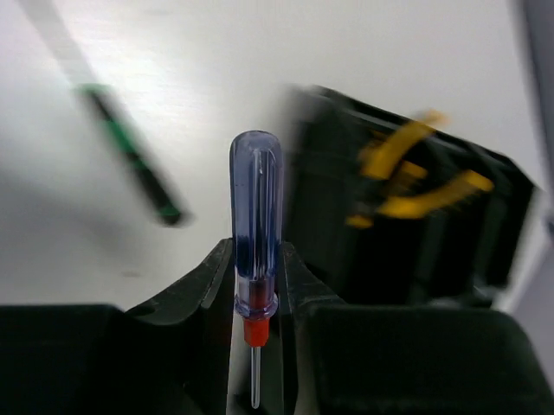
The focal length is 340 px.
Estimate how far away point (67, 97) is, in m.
0.191
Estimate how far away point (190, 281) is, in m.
0.096
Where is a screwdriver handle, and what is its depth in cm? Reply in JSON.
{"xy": [95, 94], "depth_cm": 20.0}
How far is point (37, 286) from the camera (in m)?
0.208
